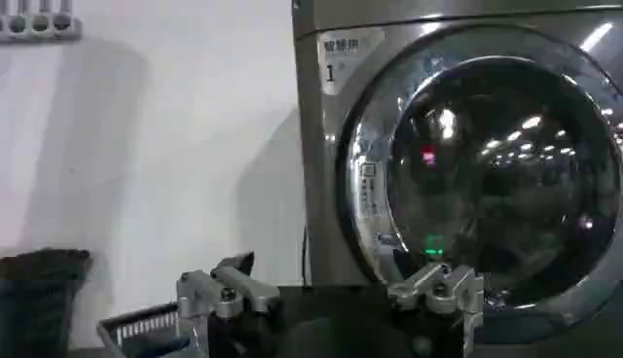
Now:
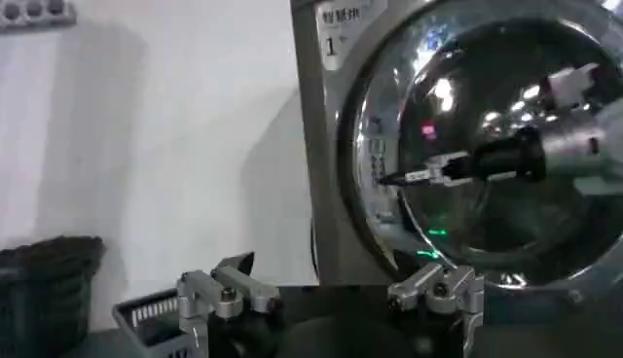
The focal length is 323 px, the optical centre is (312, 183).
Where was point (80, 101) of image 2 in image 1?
[78, 114]
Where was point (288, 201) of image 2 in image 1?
[281, 220]
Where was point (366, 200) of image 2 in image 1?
[360, 220]
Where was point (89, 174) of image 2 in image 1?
[81, 186]
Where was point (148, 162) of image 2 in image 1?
[143, 177]
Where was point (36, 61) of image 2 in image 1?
[38, 73]
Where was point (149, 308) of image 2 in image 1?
[135, 326]
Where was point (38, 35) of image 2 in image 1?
[42, 48]
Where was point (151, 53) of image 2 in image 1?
[153, 71]
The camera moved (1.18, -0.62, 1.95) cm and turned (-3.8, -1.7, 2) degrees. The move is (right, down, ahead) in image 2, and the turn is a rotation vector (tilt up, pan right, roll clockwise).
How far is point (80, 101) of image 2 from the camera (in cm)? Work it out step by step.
In image 1: (78, 114)
Lens distortion: small
Corrected for the turn = (78, 114) rotated by (3.8, 1.7, -2) degrees = (86, 101)
Parallax in x = 86 - 80 = 6 px, too small to triangulate
Depth ~ 129.0 cm
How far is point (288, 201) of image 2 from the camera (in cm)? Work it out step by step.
In image 1: (281, 220)
Lens distortion: small
Corrected for the turn = (281, 220) rotated by (3.8, 1.7, -2) degrees = (292, 199)
Parallax in x = 292 - 288 = 4 px, too small to triangulate
Depth ~ 124.3 cm
